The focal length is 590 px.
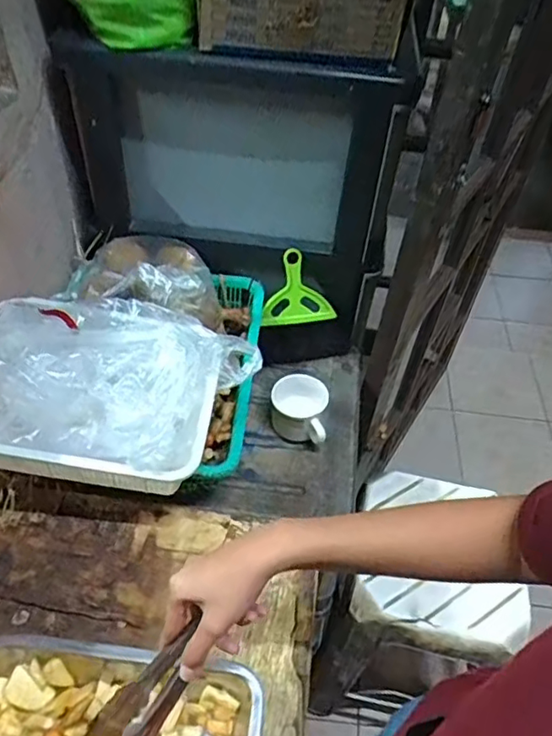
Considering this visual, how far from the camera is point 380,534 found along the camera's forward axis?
1.484 ft

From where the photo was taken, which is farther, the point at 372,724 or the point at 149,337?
the point at 372,724

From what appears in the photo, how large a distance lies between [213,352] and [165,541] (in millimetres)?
229

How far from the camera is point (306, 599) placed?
647 millimetres

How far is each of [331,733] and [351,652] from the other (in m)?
0.333

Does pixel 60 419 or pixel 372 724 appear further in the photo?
pixel 372 724

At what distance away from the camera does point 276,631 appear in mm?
626

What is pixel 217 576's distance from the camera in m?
0.462

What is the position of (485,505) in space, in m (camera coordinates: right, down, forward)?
(0.165, 0.108, 0.462)

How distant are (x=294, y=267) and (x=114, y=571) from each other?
1.691ft

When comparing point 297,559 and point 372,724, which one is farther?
point 372,724

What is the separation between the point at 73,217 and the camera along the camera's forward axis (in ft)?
3.003

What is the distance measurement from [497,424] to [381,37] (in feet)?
4.541

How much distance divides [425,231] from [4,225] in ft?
1.841

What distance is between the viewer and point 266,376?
0.972 m

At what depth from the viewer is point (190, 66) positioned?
0.755 m

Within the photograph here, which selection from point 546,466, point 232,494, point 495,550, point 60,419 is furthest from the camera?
point 546,466

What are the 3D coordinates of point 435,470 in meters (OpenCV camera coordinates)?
(0.519, 0.333, 1.905)

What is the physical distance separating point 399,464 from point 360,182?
1.212 m

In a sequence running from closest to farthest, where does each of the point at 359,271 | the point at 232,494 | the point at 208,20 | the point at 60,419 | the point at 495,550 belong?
the point at 495,550
the point at 60,419
the point at 208,20
the point at 232,494
the point at 359,271

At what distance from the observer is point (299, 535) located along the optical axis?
45.8 centimetres

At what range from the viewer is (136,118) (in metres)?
0.814

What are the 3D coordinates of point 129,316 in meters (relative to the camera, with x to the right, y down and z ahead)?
(-0.180, -0.063, 0.721)
